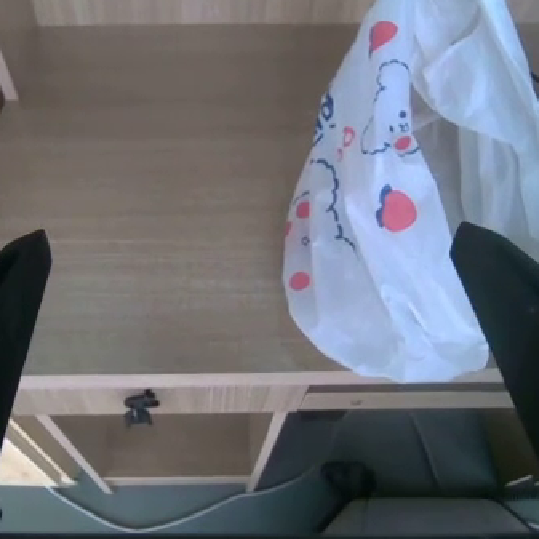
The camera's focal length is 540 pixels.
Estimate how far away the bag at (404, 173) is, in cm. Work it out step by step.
True size ≈ 25.3 cm
Edge pixels: (355, 43), (478, 367)
Apparent size = √((478 - 355)² + (367 - 43)²) = 347 px
Depth = focal length · true size / apparent size = 540 · 25.3 / 347 = 39.4 cm
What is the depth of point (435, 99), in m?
0.51
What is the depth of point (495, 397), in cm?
53.3
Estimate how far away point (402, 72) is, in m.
0.36
